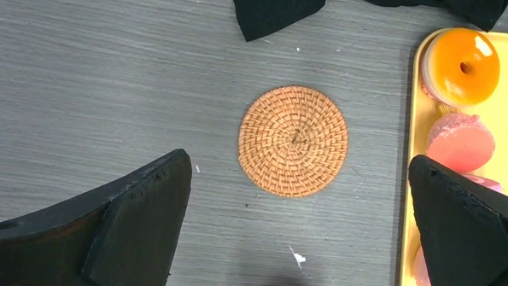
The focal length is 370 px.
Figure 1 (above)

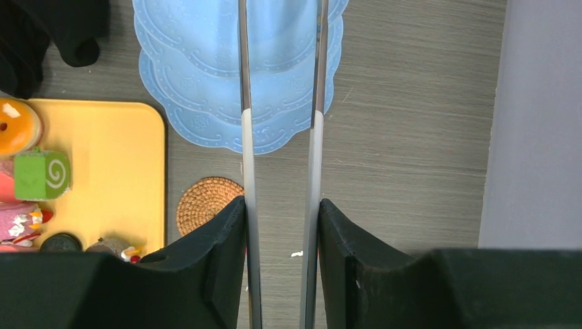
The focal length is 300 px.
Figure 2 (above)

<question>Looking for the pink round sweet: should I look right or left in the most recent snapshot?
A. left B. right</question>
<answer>A. left</answer>
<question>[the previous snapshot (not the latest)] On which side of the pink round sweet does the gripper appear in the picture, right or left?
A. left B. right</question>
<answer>A. left</answer>
